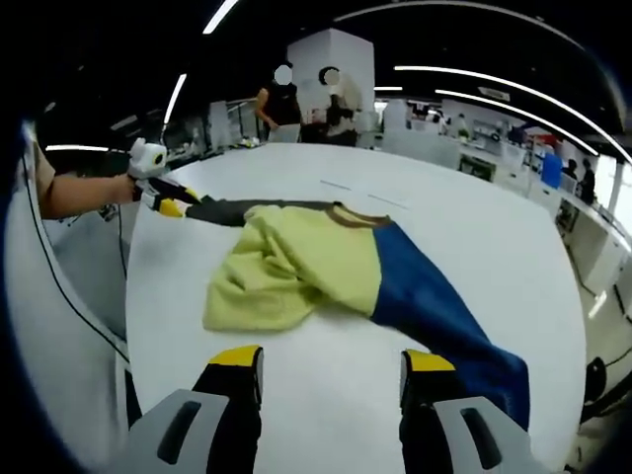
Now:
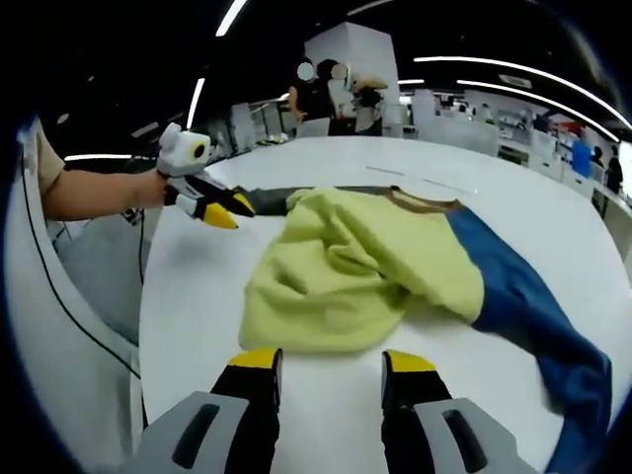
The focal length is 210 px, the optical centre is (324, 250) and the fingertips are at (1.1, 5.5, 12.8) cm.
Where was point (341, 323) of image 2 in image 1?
[268, 310]
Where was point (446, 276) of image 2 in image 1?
[348, 281]
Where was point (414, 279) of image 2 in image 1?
[319, 282]
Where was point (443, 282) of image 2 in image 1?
[343, 285]
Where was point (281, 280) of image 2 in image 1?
[231, 280]
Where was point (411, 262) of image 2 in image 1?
[320, 270]
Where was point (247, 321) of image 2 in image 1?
[209, 310]
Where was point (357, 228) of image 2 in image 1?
[284, 245]
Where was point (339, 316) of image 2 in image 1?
[267, 305]
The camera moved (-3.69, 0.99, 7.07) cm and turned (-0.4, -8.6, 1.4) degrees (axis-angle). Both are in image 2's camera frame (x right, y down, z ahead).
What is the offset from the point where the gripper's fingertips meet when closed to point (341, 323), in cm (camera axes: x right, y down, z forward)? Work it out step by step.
In image 1: (268, 310)
Lens distortion: too large to triangulate
Depth ≈ 14.6 cm
Right of the camera ≈ 1.2 cm
Down from the camera ≈ 5.3 cm
From the fingertips = (right, down, depth) − fingertips = (1.2, 5.3, 14.6) − (1.1, 5.5, 12.8) = (0.1, -0.2, 1.8) cm
Between the fingers? no
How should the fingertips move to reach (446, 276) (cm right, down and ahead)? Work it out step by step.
In image 1: (348, 281)
Lens distortion: too large to triangulate
Depth ≈ 14.0 cm
Right of the camera ≈ 9.4 cm
Down from the camera ≈ 2.0 cm
From the fingertips = (right, down, depth) − fingertips = (9.4, 2.0, 14.0) − (1.1, 5.5, 12.8) = (8.3, -3.5, 1.2) cm
Between the fingers? no
